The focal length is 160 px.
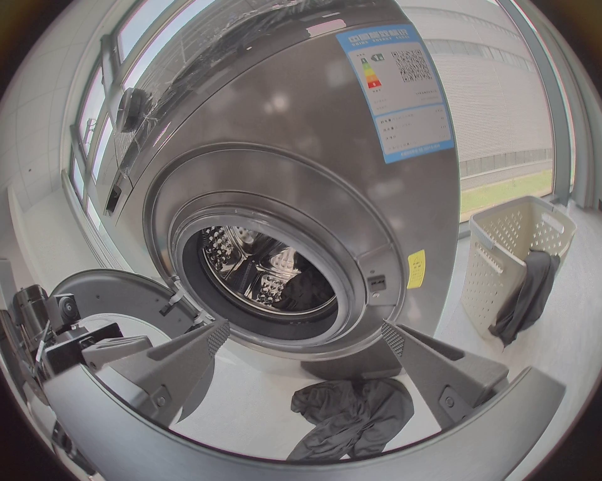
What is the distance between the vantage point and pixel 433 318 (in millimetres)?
203

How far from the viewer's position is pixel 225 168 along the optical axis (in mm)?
146

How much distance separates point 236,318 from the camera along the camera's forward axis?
14.00 inches

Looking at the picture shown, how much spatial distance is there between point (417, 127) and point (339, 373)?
0.556 meters

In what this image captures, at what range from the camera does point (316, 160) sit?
126mm

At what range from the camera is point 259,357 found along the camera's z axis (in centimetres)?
41.8

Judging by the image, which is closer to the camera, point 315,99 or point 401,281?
point 315,99

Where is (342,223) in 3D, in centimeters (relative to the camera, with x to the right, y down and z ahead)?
(4.1, -1.7, 15.7)

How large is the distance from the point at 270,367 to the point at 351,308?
1.466 ft

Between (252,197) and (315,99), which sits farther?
(252,197)

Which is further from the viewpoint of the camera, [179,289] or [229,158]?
[179,289]

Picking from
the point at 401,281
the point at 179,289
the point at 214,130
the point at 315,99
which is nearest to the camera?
the point at 315,99

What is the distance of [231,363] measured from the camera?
2.072 feet

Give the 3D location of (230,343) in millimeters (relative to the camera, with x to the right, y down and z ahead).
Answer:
(-209, 307, 411)

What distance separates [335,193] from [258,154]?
7.6 cm

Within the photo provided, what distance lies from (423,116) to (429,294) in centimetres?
20.5

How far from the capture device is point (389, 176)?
0.120 metres

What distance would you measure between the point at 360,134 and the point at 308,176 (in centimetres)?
5.5

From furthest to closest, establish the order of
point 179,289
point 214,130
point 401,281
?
1. point 179,289
2. point 401,281
3. point 214,130

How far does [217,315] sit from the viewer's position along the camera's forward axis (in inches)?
13.05

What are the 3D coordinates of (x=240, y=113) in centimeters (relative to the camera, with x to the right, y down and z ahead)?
(-5.2, -10.8, 11.2)

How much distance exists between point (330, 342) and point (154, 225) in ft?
1.269

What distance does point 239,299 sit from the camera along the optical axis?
39.9 cm
